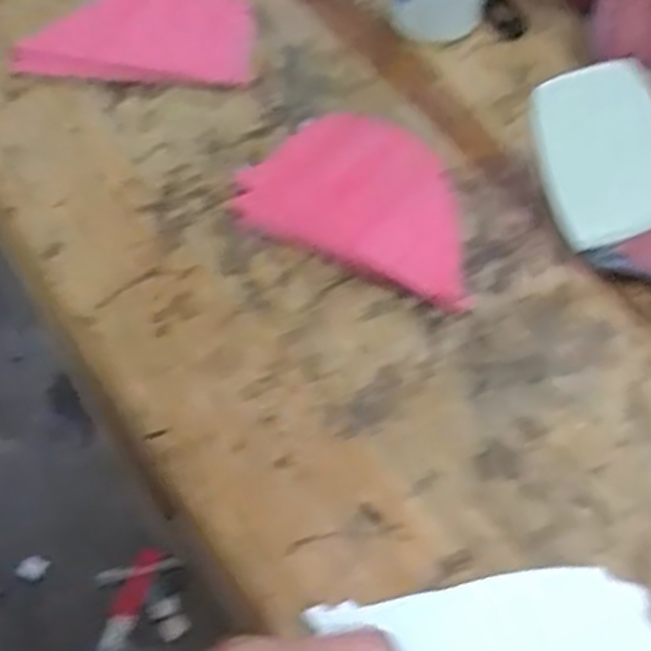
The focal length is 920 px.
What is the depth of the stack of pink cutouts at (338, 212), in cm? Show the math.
Edge pixels: (234, 178), (463, 276)
Real size ≈ 14.1 cm
Size in the image = √((463 - 234)² + (276 - 178)²) = 249 px
Distance = focal length × real size / size in the image = 920 × 14.1 / 249 = 52.1 cm
